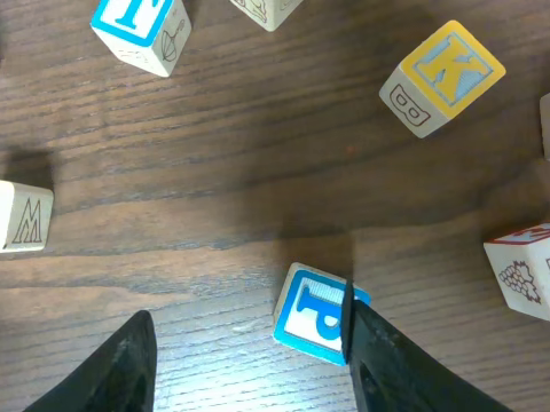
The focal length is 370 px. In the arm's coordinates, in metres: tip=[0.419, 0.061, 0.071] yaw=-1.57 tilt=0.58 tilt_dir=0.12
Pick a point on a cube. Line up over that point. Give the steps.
Cube: pixel (307, 315)
Going straight down, the gripper lands at: (255, 303)
Error right in the picture: about 0.021 m
Error up in the picture: about -0.001 m
Picture right, in the arm's axes = (cos(yaw), sin(yaw)) = (cos(-1.57), sin(-1.57)) = (0.001, -1.000)
Picture up, in the arm's axes = (-sin(yaw), cos(yaw)) = (1.000, 0.001)
Move = error right * picture right + error up * picture up = 0.021 * (0.001, -1.000) + (-0.001) * (1.000, 0.001) = (-0.001, -0.021) m
New position = tip + move = (0.419, 0.061) + (-0.001, -0.021) = (0.418, 0.040) m
Distance to move = sqrt((-0.001)^2 + (-0.021)^2) = 0.021 m
Already lined up (within 0.02 m)? 0.021 >= 0.02, so no
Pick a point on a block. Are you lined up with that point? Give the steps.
Block: pixel (449, 70)
Going straight down, the gripper lands at: (255, 303)
Error right in the picture: about 0.077 m
Error up in the picture: about 0.093 m
Picture right, in the arm's axes = (cos(yaw), sin(yaw)) = (cos(-1.57), sin(-1.57)) = (0.001, -1.000)
Picture up, in the arm's axes = (-sin(yaw), cos(yaw)) = (1.000, 0.001)
Move = error right * picture right + error up * picture up = 0.077 * (0.001, -1.000) + 0.093 * (1.000, 0.001) = (0.093, -0.077) m
New position = tip + move = (0.419, 0.061) + (0.093, -0.077) = (0.512, -0.016) m
Distance to move = sqrt(0.093^2 + (-0.077)^2) = 0.121 m
Lined up (within 0.02 m)? 0.121 >= 0.02, so no
